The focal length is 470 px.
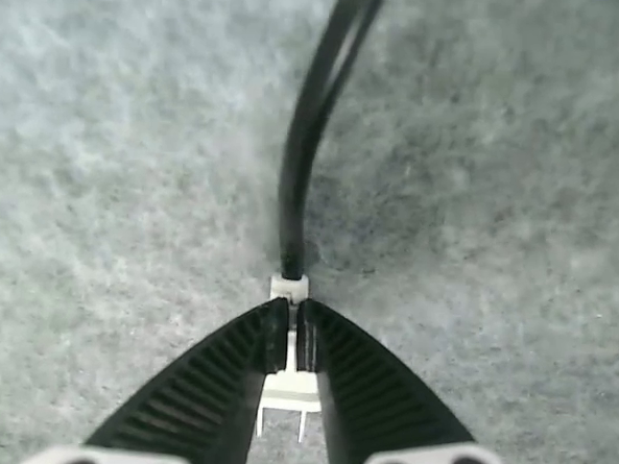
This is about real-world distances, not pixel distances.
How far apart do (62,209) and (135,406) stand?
0.05 metres

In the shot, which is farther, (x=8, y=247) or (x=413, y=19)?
(x=8, y=247)

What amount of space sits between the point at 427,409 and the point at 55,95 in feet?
0.31

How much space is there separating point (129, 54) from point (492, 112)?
72 mm

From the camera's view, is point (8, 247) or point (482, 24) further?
point (8, 247)

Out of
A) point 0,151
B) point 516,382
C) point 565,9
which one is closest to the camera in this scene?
point 565,9

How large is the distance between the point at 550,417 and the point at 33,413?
0.16 metres

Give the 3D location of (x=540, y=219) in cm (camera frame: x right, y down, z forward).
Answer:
(5.3, -0.3, 10.6)

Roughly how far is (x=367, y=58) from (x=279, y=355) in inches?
2.73

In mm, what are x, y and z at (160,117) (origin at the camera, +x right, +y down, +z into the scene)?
(-31, -24, 98)

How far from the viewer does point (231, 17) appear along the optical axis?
0.286 feet

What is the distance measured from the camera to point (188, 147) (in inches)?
4.00

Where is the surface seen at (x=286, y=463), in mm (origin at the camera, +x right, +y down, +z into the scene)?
(-8, 80, 163)

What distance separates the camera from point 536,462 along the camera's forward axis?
15.6 cm

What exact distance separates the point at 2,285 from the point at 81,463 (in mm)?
74

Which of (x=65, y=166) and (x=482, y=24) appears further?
(x=65, y=166)

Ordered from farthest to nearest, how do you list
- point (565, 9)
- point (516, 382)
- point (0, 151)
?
1. point (516, 382)
2. point (0, 151)
3. point (565, 9)

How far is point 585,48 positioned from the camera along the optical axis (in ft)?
0.28

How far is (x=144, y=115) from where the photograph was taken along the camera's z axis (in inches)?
3.86

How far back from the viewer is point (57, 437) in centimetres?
16.0

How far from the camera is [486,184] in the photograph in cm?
10.2

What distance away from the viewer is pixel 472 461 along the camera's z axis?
0.242 ft

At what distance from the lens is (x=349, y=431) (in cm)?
8.5
